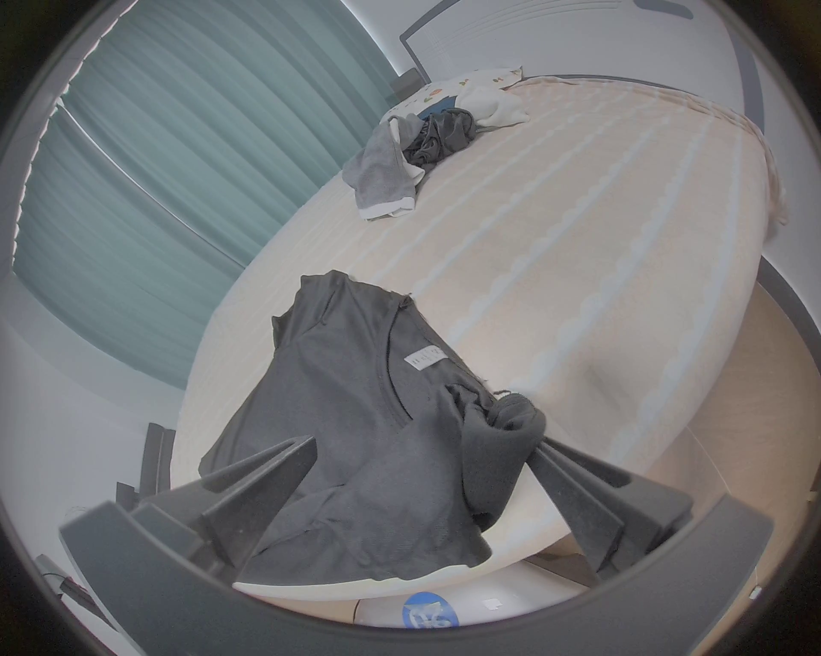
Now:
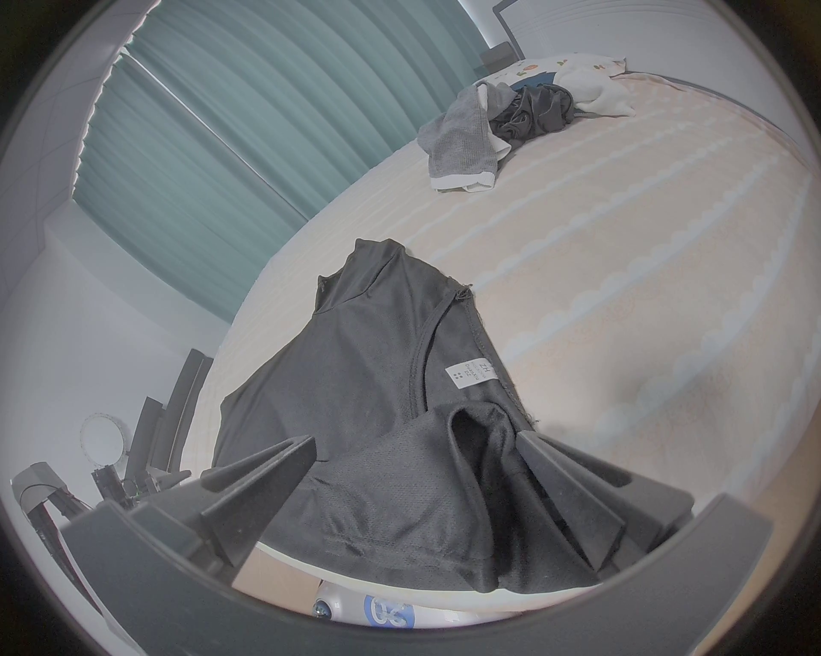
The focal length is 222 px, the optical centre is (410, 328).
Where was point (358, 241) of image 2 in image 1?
[303, 278]
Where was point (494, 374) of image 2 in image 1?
[444, 354]
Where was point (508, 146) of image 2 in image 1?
[422, 171]
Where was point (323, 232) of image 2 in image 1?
[264, 276]
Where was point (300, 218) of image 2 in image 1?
[236, 266]
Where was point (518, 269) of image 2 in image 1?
[445, 272]
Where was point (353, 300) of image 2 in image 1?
[310, 331]
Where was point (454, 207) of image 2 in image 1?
[384, 232]
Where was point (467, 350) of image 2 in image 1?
[418, 343]
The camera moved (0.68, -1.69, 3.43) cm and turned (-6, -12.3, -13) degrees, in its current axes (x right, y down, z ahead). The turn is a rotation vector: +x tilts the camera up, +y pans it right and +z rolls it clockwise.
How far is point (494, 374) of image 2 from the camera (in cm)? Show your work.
Match in image 1: (444, 354)
Lens distortion: small
Without the rotation = (444, 354) rotated by (6, 12.3, 13) degrees = (490, 344)
Parallax in y = 344 - 374 = -30 px
Pixels from centre = 344 - 328 = 16 px
Depth = (focal length * move down - pixels from centre * move ahead) / parallax = (222 * (-1.69) - 16 * 3.43) / (-30) = (-375.18 - 54.88) / (-30) = -430.06 / (-30) = 14.3 cm
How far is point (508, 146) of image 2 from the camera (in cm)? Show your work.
Match in image 1: (422, 171)
Lens distortion: too large to triangulate
Depth: about 27.8 cm
